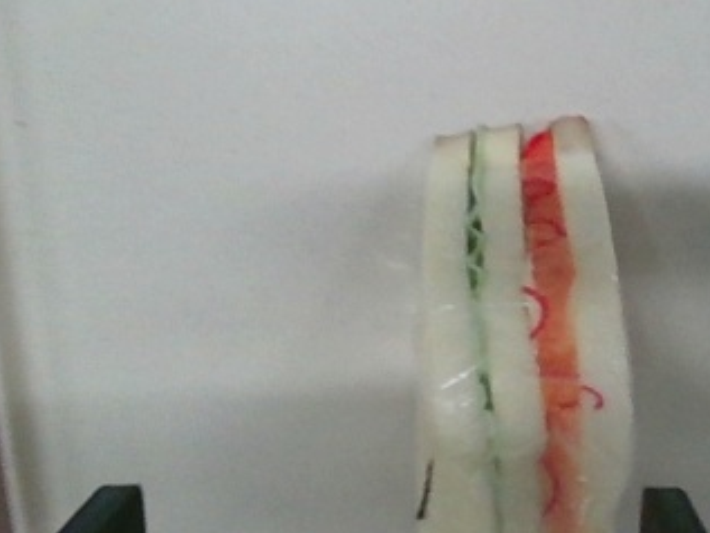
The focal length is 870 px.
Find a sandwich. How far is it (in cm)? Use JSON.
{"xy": [516, 417], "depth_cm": 20.3}
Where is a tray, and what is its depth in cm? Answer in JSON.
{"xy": [191, 124], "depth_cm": 26.2}
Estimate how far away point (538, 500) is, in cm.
20.6
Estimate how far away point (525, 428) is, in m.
0.203
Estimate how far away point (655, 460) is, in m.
0.279
